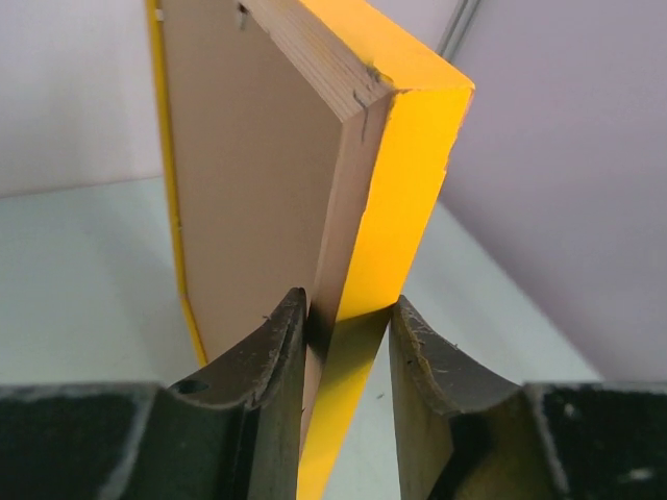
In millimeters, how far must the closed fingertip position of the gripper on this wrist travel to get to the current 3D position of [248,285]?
81

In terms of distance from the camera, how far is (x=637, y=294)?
666 millimetres

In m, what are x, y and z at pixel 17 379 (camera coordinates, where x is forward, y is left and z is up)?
(0.463, 0.316, -0.130)

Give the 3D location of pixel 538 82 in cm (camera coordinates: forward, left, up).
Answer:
(71.2, -33.6, 27.4)

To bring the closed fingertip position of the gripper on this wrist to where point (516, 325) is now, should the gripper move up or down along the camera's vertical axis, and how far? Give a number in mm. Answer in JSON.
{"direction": "down", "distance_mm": 105}

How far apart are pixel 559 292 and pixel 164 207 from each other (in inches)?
26.34

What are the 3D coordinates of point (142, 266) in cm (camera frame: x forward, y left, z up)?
(59.4, 24.7, -2.1)

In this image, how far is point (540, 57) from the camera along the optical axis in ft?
2.292

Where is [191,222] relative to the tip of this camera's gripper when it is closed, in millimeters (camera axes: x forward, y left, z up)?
(187, 112, 39)

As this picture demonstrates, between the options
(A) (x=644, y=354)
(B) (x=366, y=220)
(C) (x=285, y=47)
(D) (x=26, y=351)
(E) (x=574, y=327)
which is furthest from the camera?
(E) (x=574, y=327)

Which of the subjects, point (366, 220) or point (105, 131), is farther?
point (105, 131)

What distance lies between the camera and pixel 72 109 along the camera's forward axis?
0.560 meters

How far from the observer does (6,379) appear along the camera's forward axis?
0.460 m

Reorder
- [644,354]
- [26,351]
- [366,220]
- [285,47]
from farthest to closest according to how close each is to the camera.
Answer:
[644,354] > [26,351] > [285,47] > [366,220]

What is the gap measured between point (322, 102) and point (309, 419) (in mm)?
103

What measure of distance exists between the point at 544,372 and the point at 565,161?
1.112 feet

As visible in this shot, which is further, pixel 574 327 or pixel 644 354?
pixel 574 327

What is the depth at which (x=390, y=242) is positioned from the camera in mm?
108

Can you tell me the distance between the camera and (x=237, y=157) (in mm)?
185

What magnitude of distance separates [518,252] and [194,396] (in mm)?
831

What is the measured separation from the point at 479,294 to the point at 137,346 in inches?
20.38

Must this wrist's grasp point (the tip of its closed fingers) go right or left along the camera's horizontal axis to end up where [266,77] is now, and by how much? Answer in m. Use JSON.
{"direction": "left", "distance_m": 0.028}

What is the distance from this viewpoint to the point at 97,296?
547mm

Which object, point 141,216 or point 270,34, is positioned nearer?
point 270,34

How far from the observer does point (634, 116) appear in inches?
24.18

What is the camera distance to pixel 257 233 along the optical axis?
18.0cm

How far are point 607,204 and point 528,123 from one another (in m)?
0.186
